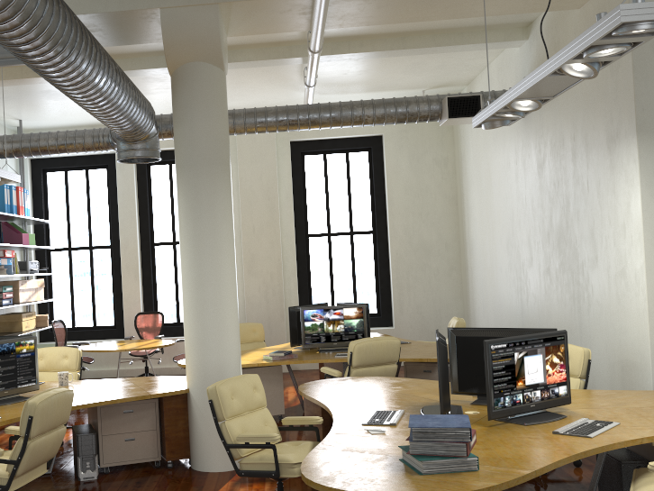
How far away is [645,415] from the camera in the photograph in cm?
552

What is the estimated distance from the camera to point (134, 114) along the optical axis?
7864 millimetres

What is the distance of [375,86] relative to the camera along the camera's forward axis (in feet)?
40.6

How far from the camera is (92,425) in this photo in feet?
24.2

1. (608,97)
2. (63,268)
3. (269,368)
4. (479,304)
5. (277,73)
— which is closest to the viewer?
(608,97)

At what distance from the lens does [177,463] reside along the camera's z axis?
744 cm

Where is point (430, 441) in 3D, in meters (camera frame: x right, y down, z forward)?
(0.52, 1.02, 4.25)

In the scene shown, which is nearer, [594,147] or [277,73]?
[594,147]

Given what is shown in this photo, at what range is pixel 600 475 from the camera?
18.8 ft

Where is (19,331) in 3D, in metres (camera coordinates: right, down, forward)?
(-4.72, 1.32, 11.77)

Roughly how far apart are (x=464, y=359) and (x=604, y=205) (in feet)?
8.30

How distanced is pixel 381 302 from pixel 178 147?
7436 mm

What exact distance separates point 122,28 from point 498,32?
458 centimetres

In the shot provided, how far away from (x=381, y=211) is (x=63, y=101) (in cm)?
569

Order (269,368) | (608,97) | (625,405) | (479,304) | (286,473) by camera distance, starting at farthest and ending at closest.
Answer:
(479,304), (269,368), (608,97), (625,405), (286,473)

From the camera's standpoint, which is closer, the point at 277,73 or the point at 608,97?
the point at 608,97

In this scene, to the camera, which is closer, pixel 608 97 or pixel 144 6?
pixel 144 6

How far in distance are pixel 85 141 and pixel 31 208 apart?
4056mm

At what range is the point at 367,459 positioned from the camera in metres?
4.50

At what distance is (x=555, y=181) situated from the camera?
9.10m

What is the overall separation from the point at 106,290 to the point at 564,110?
537 inches

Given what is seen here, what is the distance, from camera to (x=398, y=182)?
45.7 feet

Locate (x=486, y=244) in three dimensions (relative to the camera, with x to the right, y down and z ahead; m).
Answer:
(2.30, -0.01, 12.16)
